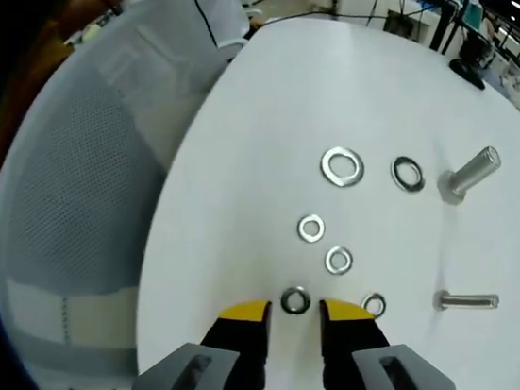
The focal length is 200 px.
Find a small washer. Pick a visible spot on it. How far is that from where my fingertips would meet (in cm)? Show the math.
Where the fingertips would meet: at (292, 304), depth ≈ 12.5 cm
Small washer: at (293, 310), depth ≈ 12.0 cm
Ahead = object depth - fingertip depth = 12.0 - 12.5 = -0.5 cm
Right of the fingertips ≈ 0.1 cm
Down from the fingertips ≈ 0.1 cm
Distance = √(ahead² + right² + down²) = √((-0.5)² + 0.1² + 0.1²) = 0.5 cm
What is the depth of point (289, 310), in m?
0.12
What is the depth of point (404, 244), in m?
0.13
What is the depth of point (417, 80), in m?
0.20
